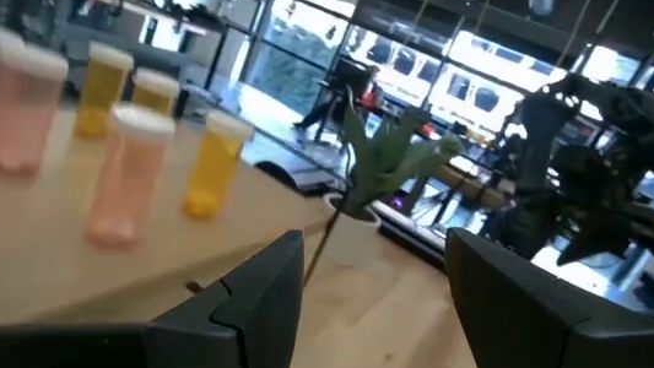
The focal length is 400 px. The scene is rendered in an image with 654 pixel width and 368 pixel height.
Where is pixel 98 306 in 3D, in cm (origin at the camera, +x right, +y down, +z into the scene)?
(-9.0, 4.8, 15.9)

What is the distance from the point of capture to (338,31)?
449.2 cm

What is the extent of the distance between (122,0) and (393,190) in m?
3.147

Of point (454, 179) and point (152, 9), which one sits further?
point (152, 9)

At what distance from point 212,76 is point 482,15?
9.995 feet

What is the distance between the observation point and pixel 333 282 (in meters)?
0.540

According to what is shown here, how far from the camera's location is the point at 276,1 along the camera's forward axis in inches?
185.92

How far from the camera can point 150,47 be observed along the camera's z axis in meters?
3.351

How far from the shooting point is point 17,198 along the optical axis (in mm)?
194

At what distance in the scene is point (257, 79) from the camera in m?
4.900

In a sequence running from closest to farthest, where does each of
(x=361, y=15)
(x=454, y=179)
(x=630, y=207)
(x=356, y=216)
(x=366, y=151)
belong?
(x=630, y=207), (x=366, y=151), (x=356, y=216), (x=454, y=179), (x=361, y=15)

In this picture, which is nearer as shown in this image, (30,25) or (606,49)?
(30,25)

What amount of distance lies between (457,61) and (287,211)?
4188 mm

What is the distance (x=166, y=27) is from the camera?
3520 millimetres

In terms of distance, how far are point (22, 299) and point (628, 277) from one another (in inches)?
136.01

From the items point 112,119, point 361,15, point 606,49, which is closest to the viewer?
point 112,119

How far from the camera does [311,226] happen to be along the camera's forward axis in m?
0.307

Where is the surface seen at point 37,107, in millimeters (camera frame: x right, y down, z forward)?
(-143, -38, 197)

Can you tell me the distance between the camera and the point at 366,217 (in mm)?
613

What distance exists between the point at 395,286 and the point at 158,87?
0.461 m

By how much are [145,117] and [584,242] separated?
18.91 inches

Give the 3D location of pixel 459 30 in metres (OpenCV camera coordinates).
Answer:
(1.387, -1.611, 4.077)

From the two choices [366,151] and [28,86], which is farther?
[366,151]
